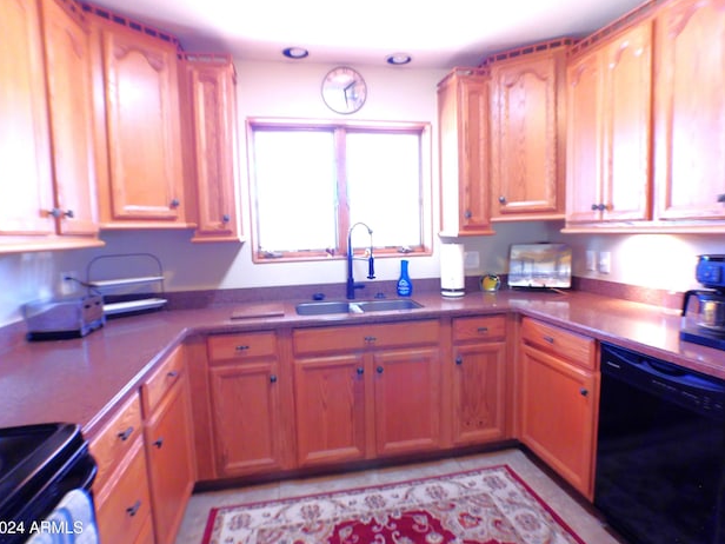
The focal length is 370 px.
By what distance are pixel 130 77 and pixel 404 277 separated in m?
1.85

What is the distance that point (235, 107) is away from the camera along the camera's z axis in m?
2.25

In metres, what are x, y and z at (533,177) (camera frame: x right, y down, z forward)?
(1.04, -0.57, 2.23)

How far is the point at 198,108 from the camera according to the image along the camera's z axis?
6.56 ft

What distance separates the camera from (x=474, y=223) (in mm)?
2350

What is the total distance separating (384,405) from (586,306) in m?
1.24

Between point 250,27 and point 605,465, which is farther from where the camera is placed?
point 250,27

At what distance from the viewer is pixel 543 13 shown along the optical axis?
1907 mm

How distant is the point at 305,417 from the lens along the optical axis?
199 centimetres

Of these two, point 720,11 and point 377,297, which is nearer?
point 720,11

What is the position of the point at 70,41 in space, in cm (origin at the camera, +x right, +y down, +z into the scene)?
(-121, -96, 154)

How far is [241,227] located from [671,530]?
2.35 meters

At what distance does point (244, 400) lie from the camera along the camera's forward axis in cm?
192

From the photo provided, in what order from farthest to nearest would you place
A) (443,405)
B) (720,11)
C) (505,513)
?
(443,405) → (505,513) → (720,11)

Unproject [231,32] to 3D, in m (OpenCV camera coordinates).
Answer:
(-0.71, -1.31, 2.02)

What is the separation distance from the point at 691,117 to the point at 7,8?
2465 millimetres

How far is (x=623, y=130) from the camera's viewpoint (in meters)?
1.77

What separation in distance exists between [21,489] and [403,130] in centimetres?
255

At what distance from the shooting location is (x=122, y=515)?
109cm

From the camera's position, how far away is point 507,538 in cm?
161

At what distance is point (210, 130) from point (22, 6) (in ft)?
2.75

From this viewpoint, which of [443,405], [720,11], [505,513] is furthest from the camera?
[443,405]

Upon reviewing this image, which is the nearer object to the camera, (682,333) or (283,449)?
(682,333)
